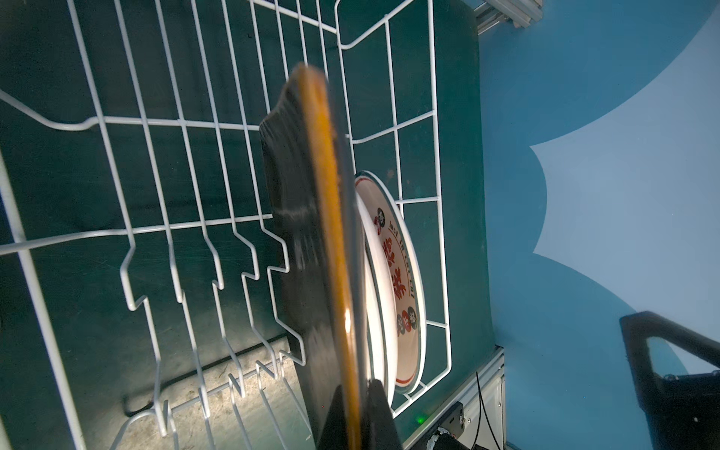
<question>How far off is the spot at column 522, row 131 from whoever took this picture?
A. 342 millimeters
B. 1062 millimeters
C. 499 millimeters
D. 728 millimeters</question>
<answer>C</answer>
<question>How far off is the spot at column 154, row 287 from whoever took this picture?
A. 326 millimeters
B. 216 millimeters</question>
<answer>B</answer>
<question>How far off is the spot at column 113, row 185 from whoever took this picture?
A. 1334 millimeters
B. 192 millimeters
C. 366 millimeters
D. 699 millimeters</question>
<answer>B</answer>
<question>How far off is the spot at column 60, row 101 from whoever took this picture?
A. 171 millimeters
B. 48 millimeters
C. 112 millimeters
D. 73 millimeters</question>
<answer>A</answer>
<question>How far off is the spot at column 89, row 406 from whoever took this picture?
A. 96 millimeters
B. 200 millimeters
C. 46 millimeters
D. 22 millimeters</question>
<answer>B</answer>
